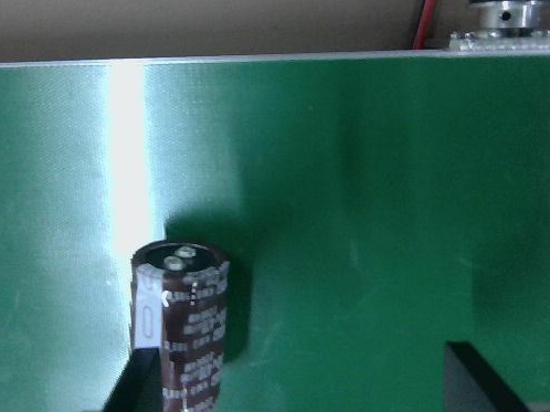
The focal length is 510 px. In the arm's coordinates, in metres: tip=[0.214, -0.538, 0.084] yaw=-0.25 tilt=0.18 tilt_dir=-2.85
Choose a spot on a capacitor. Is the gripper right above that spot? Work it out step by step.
Capacitor: at (178, 282)
Going straight down, the gripper lands at: (303, 334)
Offset right in the image ≈ -0.035 m
Offset up in the image ≈ 0.028 m
Image right, in the arm's axes = (cos(yaw), sin(yaw)) = (cos(-0.25), sin(-0.25)) = (0.969, -0.247)
Image up, in the arm's axes = (-sin(yaw), cos(yaw)) = (0.247, 0.969)
Move = offset right * image right + offset up * image up = -0.035 * (0.969, -0.247) + 0.028 * (0.247, 0.969) = (-0.027, 0.036) m
New position = tip + move = (0.214, -0.538) + (-0.027, 0.036) = (0.187, -0.502) m
Distance to move = sqrt((-0.027)^2 + 0.036^2) = 0.045 m
Lined up (within 0.02 m)? 0.045 >= 0.02, so no
